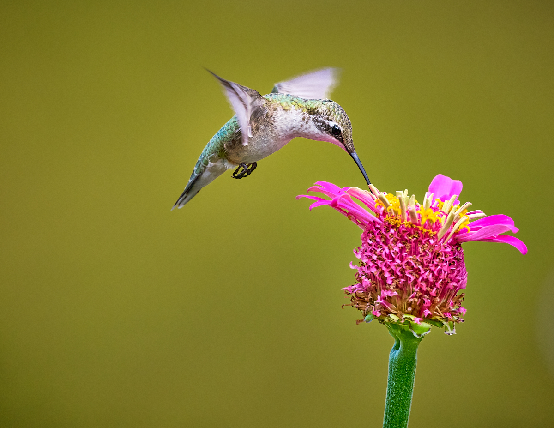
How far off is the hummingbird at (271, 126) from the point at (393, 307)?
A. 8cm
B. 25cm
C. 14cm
A
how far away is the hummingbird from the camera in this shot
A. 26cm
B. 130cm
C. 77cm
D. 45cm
A
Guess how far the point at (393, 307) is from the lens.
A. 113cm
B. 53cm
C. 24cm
C
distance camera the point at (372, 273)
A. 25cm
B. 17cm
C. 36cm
A
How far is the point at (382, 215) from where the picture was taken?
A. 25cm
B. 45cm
A
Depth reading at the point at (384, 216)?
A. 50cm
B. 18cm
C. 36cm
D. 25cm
D
